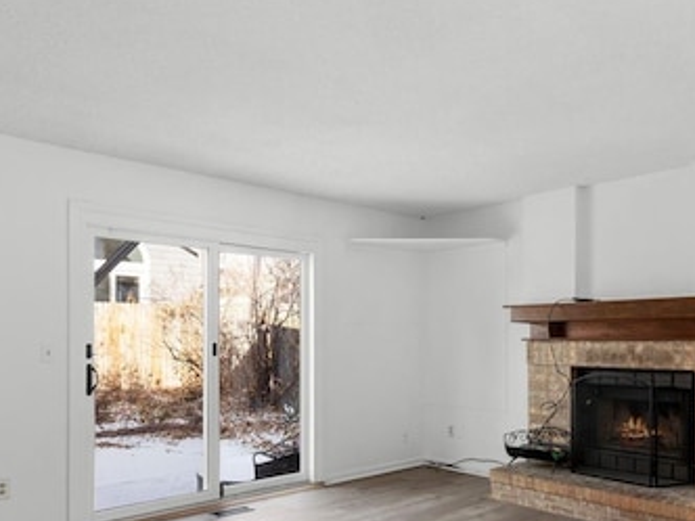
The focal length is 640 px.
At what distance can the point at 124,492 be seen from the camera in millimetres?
4433

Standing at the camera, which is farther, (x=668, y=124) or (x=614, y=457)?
(x=614, y=457)

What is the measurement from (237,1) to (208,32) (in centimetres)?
30

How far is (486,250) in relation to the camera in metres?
5.79

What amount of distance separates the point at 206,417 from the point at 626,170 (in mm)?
3591

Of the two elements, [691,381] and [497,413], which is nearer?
[691,381]

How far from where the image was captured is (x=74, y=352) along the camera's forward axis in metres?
4.24

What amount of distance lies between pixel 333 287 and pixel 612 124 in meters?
2.79

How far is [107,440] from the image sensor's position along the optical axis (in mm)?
4407

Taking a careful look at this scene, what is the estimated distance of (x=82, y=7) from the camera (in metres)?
2.56

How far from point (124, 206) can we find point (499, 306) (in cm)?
312

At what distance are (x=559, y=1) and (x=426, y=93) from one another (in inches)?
38.1

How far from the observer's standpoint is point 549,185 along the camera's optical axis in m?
4.99

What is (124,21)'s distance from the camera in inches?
104

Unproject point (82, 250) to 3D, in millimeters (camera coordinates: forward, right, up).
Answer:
(4360, -1669, 44)

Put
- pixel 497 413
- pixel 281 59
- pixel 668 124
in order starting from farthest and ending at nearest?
pixel 497 413 → pixel 668 124 → pixel 281 59

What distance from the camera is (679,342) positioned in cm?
418

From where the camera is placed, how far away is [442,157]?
14.2 feet

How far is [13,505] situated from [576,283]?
4.11m

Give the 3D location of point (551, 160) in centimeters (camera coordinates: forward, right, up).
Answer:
(432, 140, 67)

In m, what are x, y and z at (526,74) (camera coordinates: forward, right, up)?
(2.96, 0.83, 0.84)

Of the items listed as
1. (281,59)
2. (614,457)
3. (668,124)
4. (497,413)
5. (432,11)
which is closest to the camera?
(432,11)

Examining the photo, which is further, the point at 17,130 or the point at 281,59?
the point at 17,130
